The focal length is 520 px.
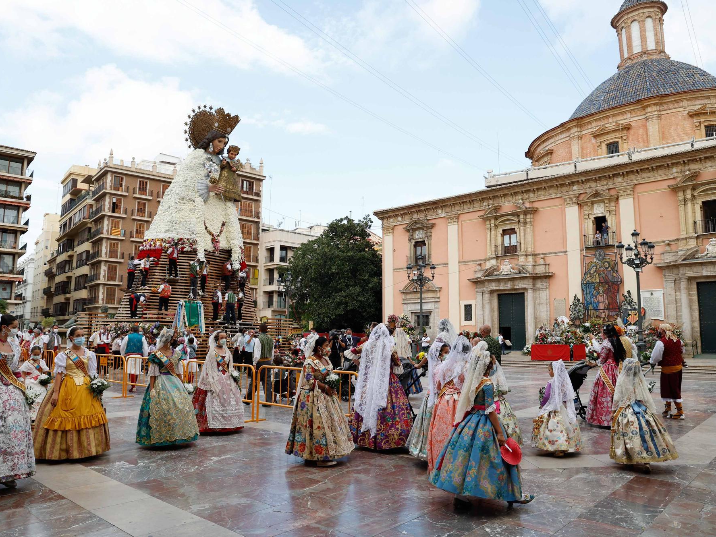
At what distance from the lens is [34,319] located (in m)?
63.6

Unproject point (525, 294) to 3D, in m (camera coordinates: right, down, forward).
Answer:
(9.19, 1.42, 29.18)

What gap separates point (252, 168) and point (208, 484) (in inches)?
1920

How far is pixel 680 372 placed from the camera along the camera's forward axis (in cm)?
931

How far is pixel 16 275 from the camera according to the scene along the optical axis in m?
44.7

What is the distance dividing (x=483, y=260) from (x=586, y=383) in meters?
15.4

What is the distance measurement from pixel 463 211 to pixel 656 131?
1081 cm

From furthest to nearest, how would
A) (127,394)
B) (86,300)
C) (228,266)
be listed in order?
(86,300), (228,266), (127,394)

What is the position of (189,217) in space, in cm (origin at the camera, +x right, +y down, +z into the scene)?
(-650, -195, 1994)

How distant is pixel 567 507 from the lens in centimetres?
472

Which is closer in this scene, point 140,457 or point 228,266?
point 140,457

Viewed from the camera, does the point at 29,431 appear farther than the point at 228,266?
No

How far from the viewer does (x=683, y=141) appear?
2780cm

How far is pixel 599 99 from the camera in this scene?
32402 millimetres

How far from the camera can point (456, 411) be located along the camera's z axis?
16.3ft

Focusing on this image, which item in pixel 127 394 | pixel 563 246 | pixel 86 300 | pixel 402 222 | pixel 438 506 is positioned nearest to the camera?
pixel 438 506

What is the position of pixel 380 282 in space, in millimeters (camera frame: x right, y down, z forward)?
(1575, 948, 36389)

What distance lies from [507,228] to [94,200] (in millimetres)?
36614

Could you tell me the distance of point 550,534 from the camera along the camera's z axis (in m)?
4.06

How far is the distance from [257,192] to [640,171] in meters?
34.5

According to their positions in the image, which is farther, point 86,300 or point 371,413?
point 86,300

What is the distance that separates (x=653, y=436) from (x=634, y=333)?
1614cm

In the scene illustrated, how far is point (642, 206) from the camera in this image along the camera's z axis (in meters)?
26.5
